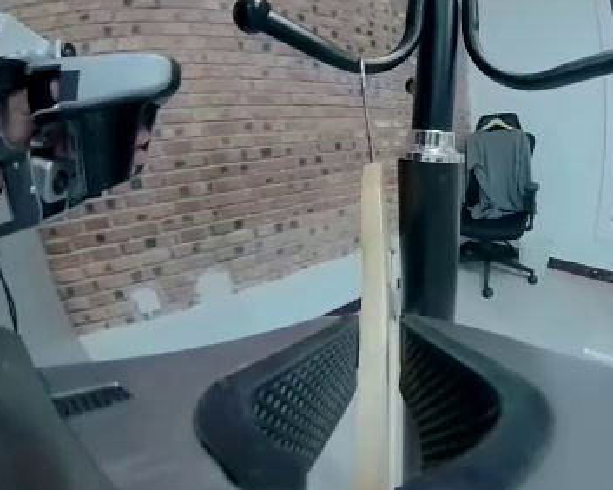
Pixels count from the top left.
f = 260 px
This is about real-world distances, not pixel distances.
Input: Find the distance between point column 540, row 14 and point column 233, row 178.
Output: 226cm or so.
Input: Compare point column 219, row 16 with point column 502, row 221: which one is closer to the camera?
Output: Point column 219, row 16 is closest.
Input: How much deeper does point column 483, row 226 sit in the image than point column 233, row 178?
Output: It's 33cm farther away.
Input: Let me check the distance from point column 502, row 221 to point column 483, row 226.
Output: Straight line: 15cm.
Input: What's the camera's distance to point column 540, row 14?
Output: Its depth is about 86cm.
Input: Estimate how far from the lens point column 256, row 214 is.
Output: The camera is 124cm from point column 256, row 214.
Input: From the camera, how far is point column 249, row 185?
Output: Point column 249, row 185 sits about 118cm away.
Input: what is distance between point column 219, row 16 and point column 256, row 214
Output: Just about 89cm.
